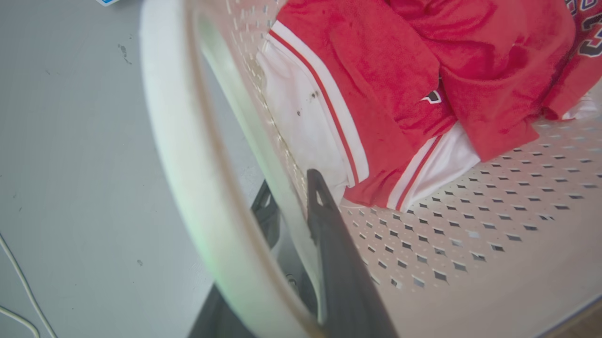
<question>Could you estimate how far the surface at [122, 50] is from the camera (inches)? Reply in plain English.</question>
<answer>The distance between the lens and the surface at [122, 50] is 16 inches.</answer>
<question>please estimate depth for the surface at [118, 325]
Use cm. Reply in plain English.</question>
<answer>In this image, the depth of the surface at [118, 325] is roughly 44 centimetres.</answer>
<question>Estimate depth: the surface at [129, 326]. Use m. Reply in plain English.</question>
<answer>The distance from the camera to the surface at [129, 326] is 0.44 metres.</answer>
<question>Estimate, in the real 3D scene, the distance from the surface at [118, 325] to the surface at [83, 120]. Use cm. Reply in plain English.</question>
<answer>The distance from the surface at [118, 325] to the surface at [83, 120] is 41 centimetres.</answer>
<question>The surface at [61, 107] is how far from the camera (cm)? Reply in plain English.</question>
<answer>The surface at [61, 107] has a depth from the camera of 39 centimetres.</answer>
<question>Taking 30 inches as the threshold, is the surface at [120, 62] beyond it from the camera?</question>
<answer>no</answer>
